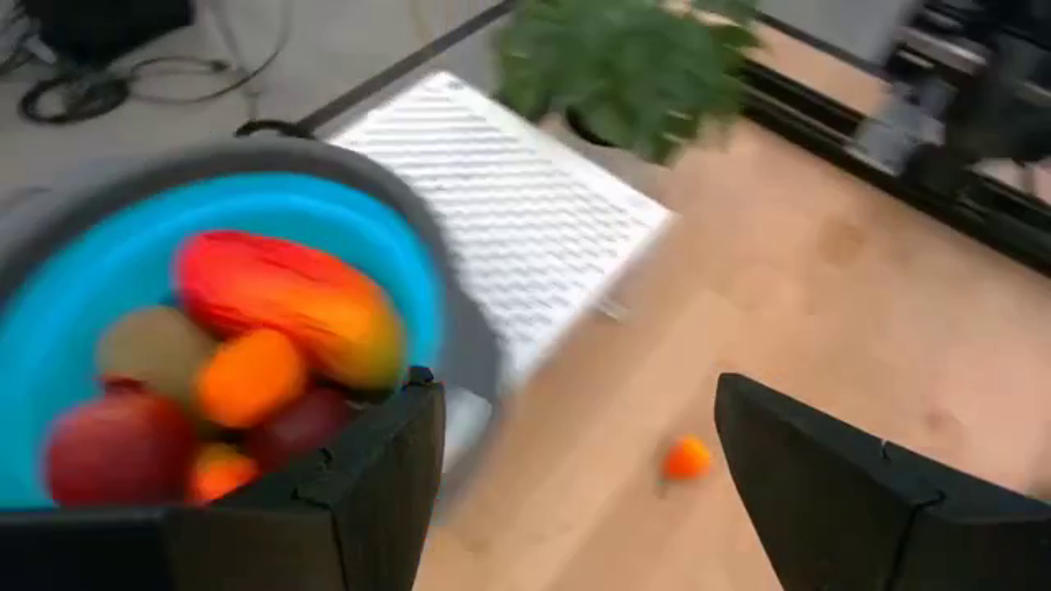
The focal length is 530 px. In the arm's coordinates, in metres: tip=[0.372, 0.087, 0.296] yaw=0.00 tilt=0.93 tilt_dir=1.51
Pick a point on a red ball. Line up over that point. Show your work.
Red ball: pixel (122, 440)
Going straight down, the gripper lands at: (505, 571)
Gap right in the image ≈ -0.148 m
Gap up in the image ≈ 0.016 m
Image right, in the arm's axes = (cos(yaw), sin(yaw)) = (cos(0.00), sin(0.00)) = (1.000, 0.000)
Image up, in the arm's axes = (-sin(yaw), cos(yaw)) = (0.000, 1.000)
Move = gap right * image right + gap up * image up = -0.148 * (1.000, 0.000) + 0.016 * (0.000, 1.000) = (-0.148, 0.016) m
Goal = tip + move = (0.372, 0.087) + (-0.148, 0.016) = (0.224, 0.103) m
Length of the move = sqrt((-0.148)^2 + 0.016^2) = 0.149 m
Lined up before moving (within 0.02 m)? 0.149 >= 0.02, so no
